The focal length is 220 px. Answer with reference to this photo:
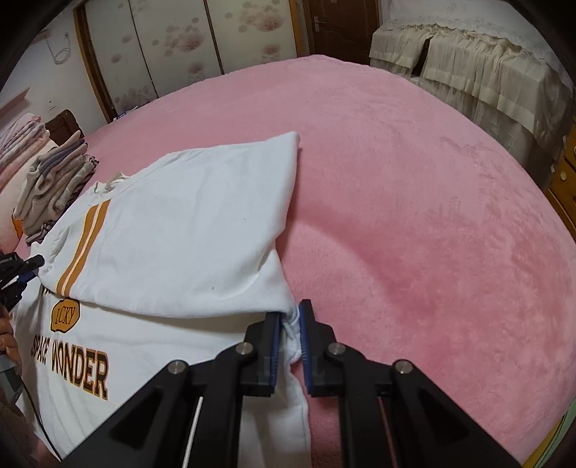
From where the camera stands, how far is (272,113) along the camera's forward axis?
1.013ft

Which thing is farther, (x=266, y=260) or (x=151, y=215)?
(x=151, y=215)

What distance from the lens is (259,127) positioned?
0.277 meters

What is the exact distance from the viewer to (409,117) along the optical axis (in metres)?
0.250

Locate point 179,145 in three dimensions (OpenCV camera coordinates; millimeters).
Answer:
(-179, -168, 301)

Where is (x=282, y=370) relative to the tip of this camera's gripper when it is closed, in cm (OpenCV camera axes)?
(-0.4, 2.5, -2.9)

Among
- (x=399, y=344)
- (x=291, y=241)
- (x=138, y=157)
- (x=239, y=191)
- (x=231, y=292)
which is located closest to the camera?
(x=399, y=344)

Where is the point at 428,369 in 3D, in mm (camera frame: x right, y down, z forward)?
(77, 67, 90)

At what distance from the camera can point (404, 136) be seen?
215 millimetres

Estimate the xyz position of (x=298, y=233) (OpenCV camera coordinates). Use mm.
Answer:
(7, -11, 160)

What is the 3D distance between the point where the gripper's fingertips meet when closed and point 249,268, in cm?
3.6

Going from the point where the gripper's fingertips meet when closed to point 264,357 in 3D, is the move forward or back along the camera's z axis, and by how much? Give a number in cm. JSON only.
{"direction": "back", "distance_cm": 5.3}

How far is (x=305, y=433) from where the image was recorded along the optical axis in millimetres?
79

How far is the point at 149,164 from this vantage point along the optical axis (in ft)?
0.942

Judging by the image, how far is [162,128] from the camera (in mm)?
413

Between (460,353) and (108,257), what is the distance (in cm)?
29.1

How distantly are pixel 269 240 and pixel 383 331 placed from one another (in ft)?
0.298

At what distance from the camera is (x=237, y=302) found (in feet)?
0.388

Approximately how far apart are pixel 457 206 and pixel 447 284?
80 mm

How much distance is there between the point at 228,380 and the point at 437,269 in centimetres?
13.8

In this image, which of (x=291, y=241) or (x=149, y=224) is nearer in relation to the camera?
(x=291, y=241)

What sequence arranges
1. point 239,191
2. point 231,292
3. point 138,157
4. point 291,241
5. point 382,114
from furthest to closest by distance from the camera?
1. point 138,157
2. point 382,114
3. point 239,191
4. point 291,241
5. point 231,292

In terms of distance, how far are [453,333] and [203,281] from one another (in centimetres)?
15.9

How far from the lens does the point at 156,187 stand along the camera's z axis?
0.220m

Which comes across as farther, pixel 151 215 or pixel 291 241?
pixel 151 215

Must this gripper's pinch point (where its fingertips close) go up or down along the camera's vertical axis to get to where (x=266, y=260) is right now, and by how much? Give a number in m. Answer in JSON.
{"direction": "up", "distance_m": 0.029}

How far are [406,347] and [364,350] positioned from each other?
0.082ft
